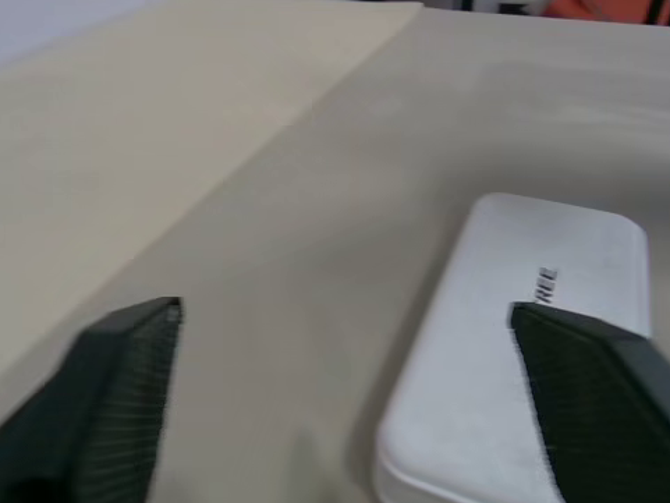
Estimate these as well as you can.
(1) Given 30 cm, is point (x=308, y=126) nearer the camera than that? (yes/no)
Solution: no
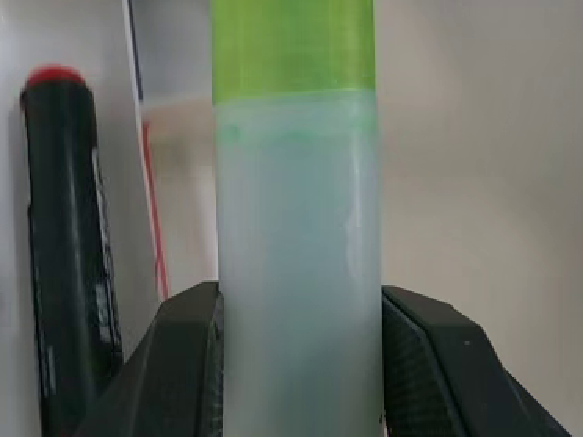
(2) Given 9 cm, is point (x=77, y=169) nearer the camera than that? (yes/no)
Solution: no
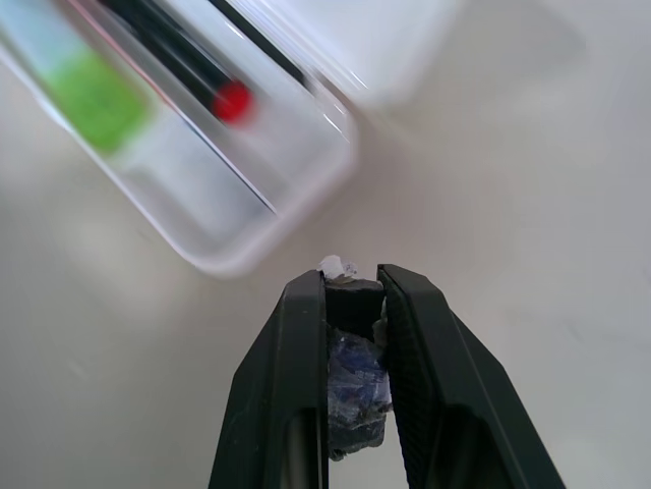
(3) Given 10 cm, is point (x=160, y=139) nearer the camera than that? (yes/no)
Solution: no
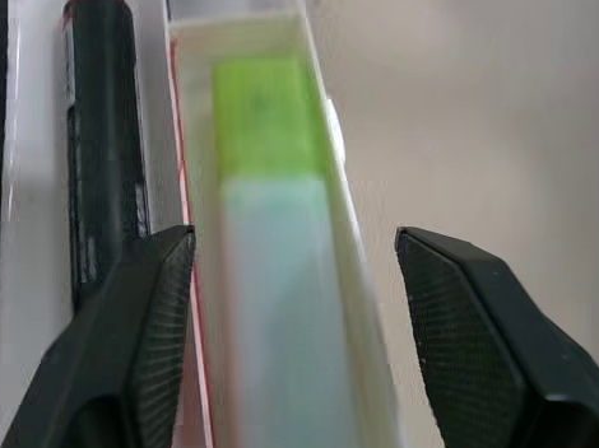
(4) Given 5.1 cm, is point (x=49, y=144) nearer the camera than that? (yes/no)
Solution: no
